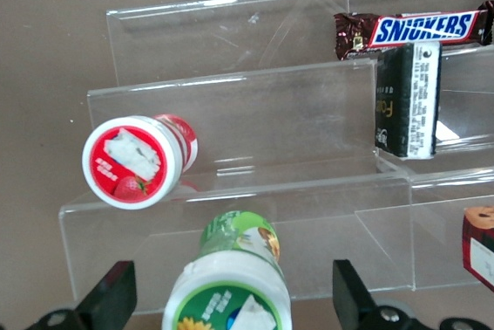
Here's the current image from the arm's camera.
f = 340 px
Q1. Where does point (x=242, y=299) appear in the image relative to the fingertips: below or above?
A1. below

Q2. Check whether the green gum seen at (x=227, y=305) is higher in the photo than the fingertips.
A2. no

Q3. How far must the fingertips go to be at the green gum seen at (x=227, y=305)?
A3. 0.022 m

